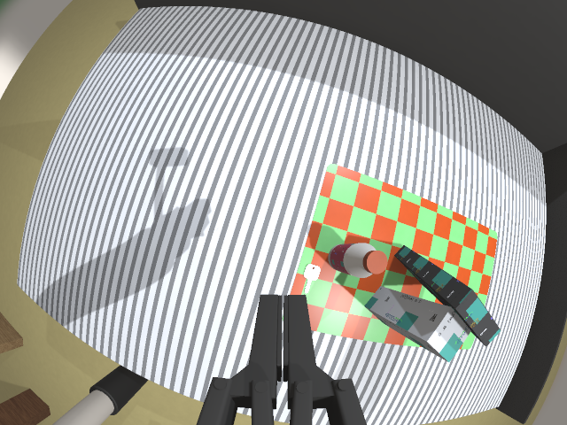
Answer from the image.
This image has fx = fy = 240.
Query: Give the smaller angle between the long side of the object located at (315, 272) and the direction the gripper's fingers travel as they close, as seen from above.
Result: 73 deg.
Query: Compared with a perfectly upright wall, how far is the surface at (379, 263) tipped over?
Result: 90 deg.
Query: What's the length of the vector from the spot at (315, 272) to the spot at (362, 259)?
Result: 0.144 meters.
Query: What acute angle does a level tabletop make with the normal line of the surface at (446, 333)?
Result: 90 deg.
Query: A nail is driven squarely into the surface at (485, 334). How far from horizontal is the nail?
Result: 73 deg.
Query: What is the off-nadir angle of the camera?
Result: 9 deg.
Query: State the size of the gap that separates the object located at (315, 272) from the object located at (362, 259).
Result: 0.020 meters.
